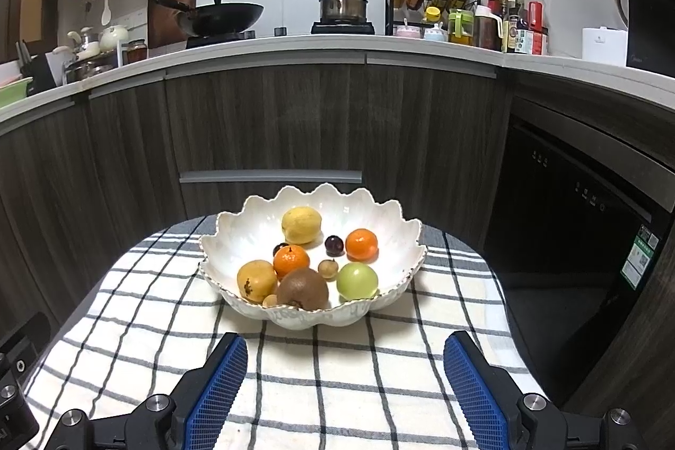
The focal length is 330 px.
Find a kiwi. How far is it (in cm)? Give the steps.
Position in the image: (302, 289)
Endpoints: (275, 293), (327, 286)
Size in pixels = sqrt((327 - 275)**2 + (293 - 286)**2) = 52 px
Actual size ~ 5.6 cm
Depth = focal length * actual size / size in pixels = 330 * 5.6 / 52 = 35.5 cm
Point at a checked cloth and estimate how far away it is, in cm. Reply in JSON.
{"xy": [340, 414], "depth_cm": 27.1}
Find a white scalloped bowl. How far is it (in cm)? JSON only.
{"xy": [233, 228], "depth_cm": 45.3}
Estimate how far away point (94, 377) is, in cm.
26.7
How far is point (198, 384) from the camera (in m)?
0.079
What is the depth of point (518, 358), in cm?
31.7
